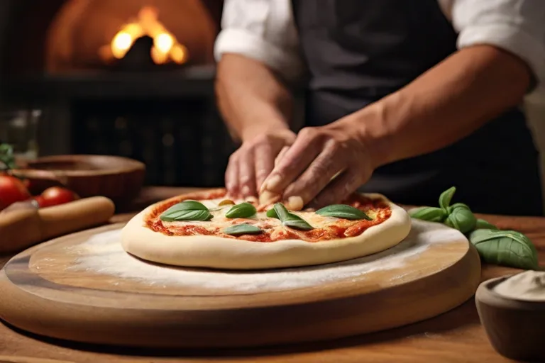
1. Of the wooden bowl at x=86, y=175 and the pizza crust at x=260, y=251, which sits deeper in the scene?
My answer is the wooden bowl.
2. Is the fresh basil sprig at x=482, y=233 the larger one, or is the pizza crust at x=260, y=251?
In real life, the pizza crust.
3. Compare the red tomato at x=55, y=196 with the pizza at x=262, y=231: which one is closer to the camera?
It looks like the pizza is nearer.
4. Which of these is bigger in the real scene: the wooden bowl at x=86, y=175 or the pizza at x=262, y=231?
The pizza comes out bigger.
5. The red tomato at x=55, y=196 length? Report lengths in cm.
5 cm, roughly.
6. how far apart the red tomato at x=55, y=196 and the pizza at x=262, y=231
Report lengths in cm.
42 cm
